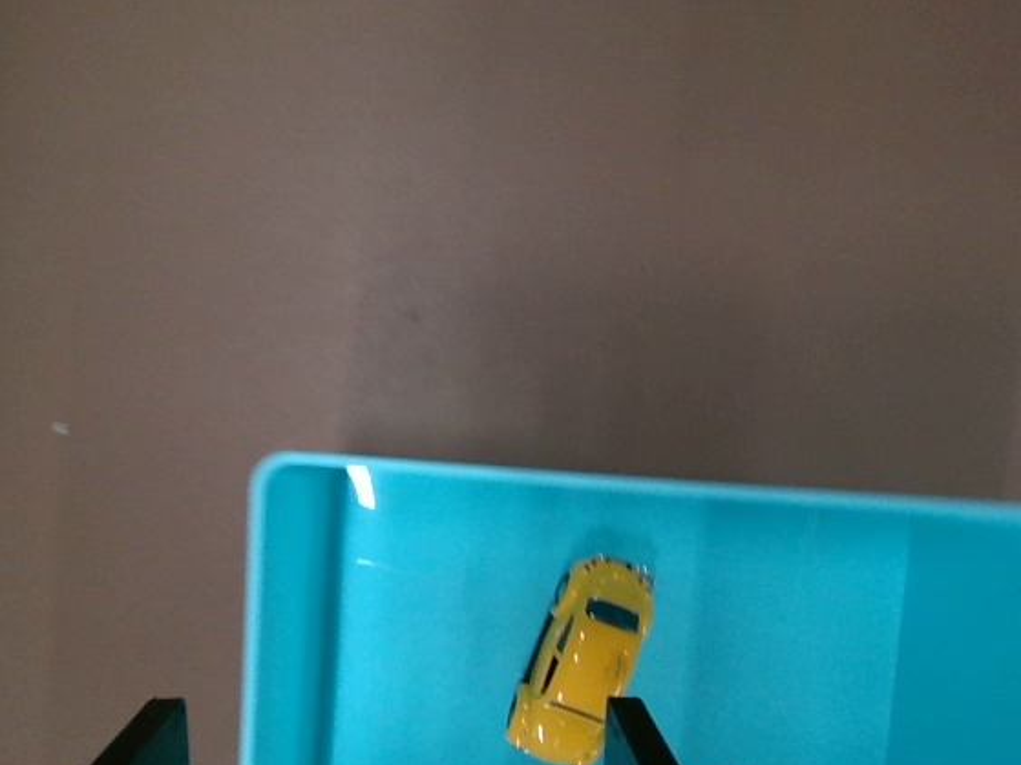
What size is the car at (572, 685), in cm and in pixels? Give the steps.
True size: about 9.7 cm
Edges: (543, 760), (622, 560)
Size in pixels = sqrt((622 - 543)^2 + (760 - 560)^2) = 215 px
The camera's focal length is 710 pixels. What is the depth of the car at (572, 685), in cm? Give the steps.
Distance = focal length * true size / size in pixels = 710 * 9.7 / 215 = 32.0 cm
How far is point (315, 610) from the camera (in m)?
0.352
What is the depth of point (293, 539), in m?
0.309
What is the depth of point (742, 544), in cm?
35.5
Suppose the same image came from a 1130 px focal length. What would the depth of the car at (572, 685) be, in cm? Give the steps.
Distance = focal length * true size / size in pixels = 1130 * 9.7 / 215 = 51.0 cm
